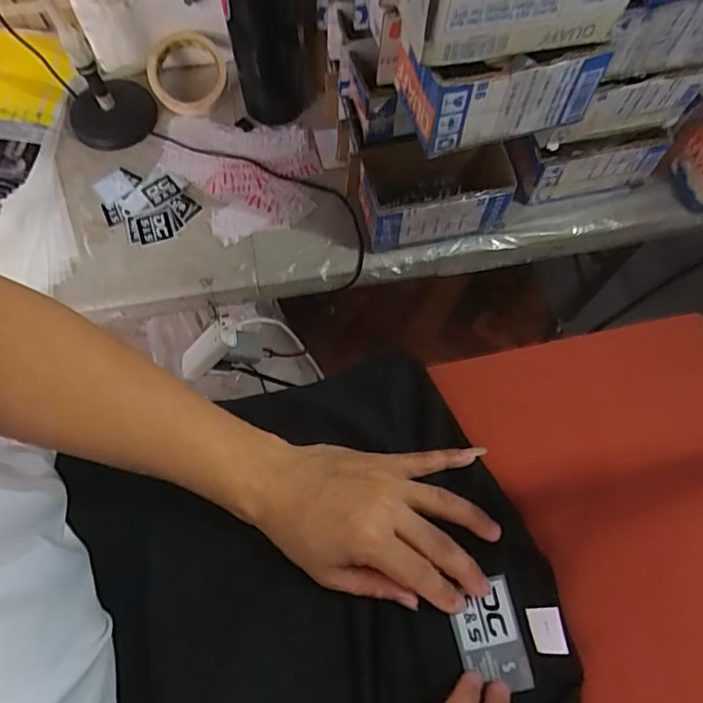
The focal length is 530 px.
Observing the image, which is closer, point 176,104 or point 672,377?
point 672,377

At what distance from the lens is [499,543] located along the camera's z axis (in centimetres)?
36.5

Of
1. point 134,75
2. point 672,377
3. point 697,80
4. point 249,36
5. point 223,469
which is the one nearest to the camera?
point 223,469

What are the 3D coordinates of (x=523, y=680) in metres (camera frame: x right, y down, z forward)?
(0.109, 0.209, 0.338)

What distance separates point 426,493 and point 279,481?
97 mm

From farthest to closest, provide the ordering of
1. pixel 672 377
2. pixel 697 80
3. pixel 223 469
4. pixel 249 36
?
pixel 249 36 → pixel 697 80 → pixel 672 377 → pixel 223 469

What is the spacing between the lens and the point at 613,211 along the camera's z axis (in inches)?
25.34

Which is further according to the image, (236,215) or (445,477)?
(236,215)

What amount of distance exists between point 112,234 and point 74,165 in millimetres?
134

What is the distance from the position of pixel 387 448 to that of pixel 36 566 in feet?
0.731

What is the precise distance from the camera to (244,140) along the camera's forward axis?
68.2 cm

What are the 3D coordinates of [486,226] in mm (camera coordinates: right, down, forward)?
(156, -145, 619)

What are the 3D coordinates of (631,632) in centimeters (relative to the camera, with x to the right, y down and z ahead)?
(19.1, 19.2, 36.4)

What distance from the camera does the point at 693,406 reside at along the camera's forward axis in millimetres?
419

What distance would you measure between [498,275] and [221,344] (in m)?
0.914

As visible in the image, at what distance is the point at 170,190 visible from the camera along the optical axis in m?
0.662

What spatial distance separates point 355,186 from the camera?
62.5 centimetres

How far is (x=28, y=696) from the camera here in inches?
9.43

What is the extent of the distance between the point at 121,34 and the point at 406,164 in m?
0.415

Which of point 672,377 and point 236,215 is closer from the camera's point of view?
point 672,377

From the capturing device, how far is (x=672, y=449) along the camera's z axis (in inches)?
15.81

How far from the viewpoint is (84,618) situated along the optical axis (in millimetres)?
315

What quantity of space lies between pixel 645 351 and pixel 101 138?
0.677 m
